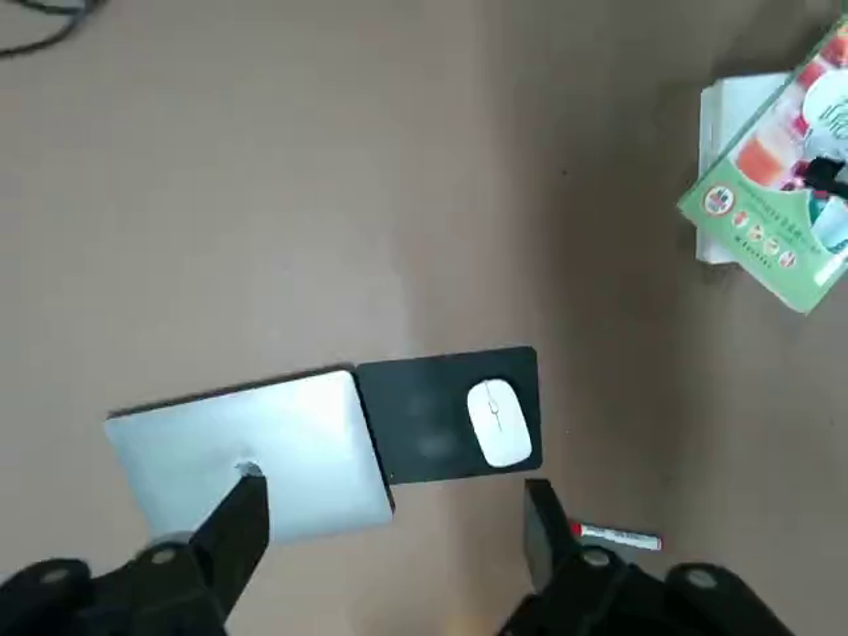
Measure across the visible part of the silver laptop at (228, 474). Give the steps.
Physical size ≈ 30.2 cm
Endpoints: (135, 494), (371, 445)
Size in pixels = √((371 - 135)² + (494 - 445)²) = 241 px
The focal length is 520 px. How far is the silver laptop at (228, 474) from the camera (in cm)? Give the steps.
Distance from the camera = focal length · physical size / size in pixels = 520 · 30.2 / 241 = 65.2 cm
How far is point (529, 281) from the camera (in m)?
0.56
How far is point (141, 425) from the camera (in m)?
0.60
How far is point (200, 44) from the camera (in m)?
0.49
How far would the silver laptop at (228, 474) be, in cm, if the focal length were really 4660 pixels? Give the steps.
Distance from the camera = focal length · physical size / size in pixels = 4660 · 30.2 / 241 = 584.0 cm
